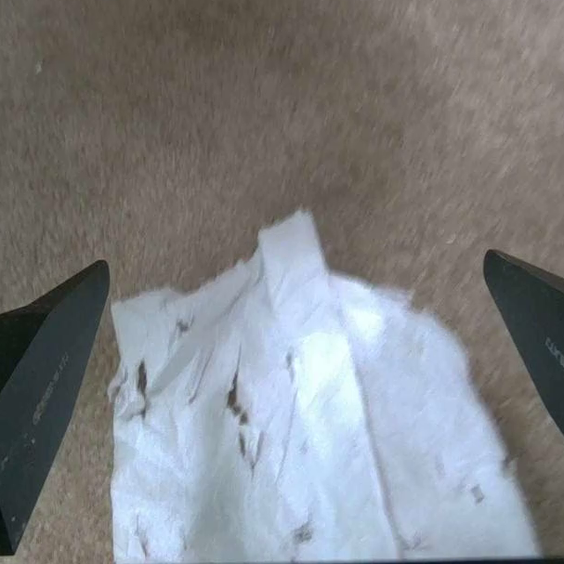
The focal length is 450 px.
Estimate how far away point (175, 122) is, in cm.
23.6
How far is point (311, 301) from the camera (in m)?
0.18
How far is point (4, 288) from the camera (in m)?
0.20
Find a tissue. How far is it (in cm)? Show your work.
Pixel: (305, 429)
Edges: (107, 390), (472, 383)
Apparent size = √((472 − 107)² + (390 − 383)²) = 365 px
Physical size ≈ 14.2 cm
Distance = focal length × physical size ÷ apparent size = 450 × 14.2 ÷ 365 = 17.5 cm
